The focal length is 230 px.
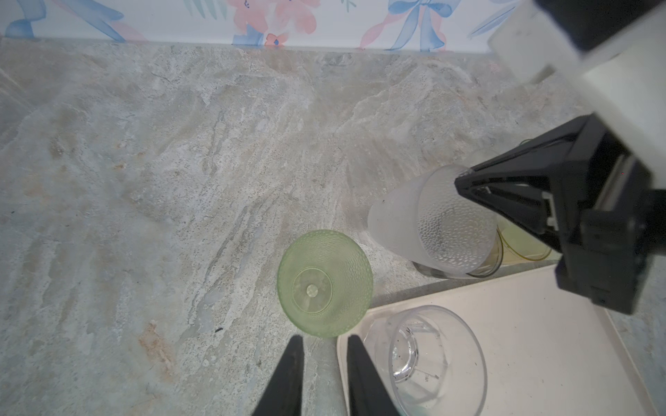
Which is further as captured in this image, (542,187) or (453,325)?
(453,325)

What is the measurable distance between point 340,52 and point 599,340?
1.861 ft

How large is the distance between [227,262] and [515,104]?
1.924ft

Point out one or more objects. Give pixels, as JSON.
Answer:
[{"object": "green glass", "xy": [324, 284]}]

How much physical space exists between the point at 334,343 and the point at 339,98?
338 mm

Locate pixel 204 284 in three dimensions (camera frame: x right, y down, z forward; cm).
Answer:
(-13.6, 7.4, 25.9)

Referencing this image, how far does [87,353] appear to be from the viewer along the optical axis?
221mm

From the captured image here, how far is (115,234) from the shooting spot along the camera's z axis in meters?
0.260

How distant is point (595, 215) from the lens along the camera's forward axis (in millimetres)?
99

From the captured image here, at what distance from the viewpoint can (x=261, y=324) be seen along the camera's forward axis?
0.837ft

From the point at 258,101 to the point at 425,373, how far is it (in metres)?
0.404

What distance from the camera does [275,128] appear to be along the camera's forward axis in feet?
1.135

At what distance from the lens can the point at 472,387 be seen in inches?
7.73

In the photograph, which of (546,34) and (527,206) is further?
(527,206)

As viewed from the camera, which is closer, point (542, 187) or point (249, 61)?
point (542, 187)

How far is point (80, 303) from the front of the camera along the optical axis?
233 mm

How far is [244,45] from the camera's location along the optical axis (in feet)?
1.327

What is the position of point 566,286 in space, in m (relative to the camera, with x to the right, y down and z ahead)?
(0.134, 0.039, 0.132)
